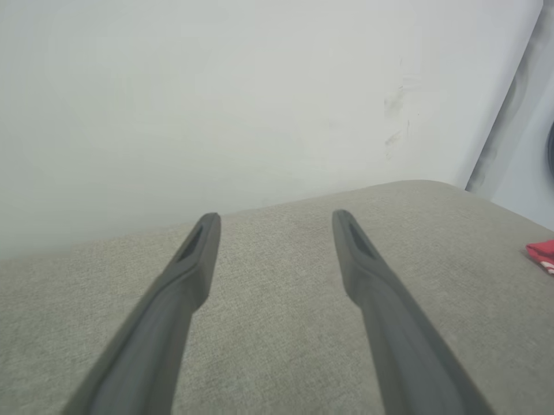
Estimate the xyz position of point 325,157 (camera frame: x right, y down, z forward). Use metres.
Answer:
(0.108, -0.113, 0.625)

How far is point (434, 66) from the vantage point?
2.142 feet

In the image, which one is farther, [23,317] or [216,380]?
[23,317]

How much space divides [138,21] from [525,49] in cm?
106.2

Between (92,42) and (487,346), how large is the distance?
0.531 m

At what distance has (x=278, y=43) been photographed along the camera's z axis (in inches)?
18.18

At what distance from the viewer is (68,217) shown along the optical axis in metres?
0.437

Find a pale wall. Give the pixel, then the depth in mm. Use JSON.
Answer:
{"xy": [211, 104], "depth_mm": 458}

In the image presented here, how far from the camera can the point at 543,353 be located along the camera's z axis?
0.681 ft

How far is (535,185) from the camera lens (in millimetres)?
885

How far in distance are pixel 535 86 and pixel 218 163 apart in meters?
0.969

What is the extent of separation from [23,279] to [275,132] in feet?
1.367

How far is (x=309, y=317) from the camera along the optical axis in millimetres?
224

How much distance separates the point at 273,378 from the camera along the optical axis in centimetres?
18.2

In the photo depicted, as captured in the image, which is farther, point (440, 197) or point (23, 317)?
point (440, 197)

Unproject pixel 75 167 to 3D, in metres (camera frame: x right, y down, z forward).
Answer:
(-0.289, -0.058, 0.410)

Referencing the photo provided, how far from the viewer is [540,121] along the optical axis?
795 mm

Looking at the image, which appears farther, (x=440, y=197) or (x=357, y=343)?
(x=440, y=197)
